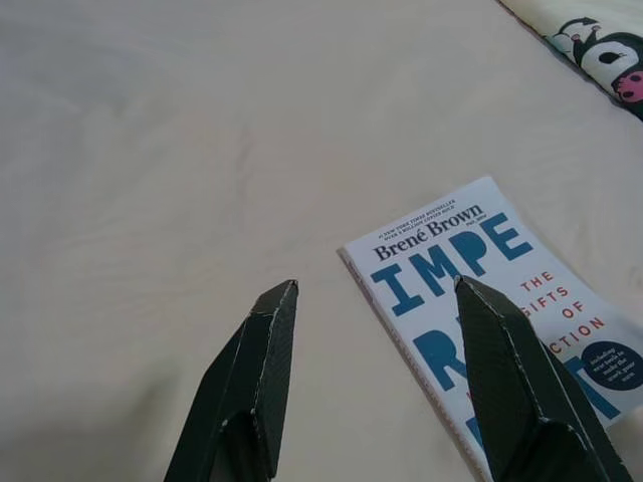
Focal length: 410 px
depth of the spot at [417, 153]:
0.416 m
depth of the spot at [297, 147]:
0.399 m
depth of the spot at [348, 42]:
0.525 m
